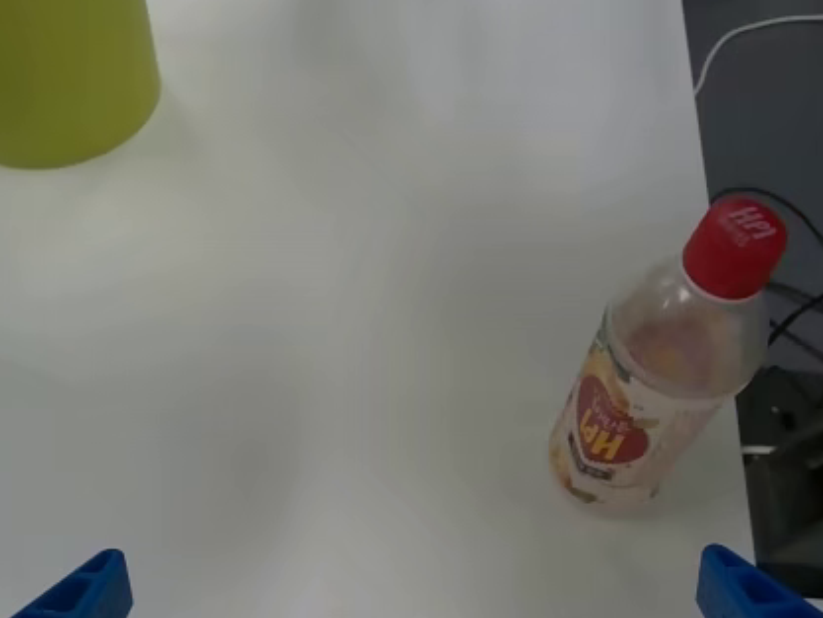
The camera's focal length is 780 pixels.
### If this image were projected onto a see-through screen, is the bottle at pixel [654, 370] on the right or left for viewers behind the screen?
left

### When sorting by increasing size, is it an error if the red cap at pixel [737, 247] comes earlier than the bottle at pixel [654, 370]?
no

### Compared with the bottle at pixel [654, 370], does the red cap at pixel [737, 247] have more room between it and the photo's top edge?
no

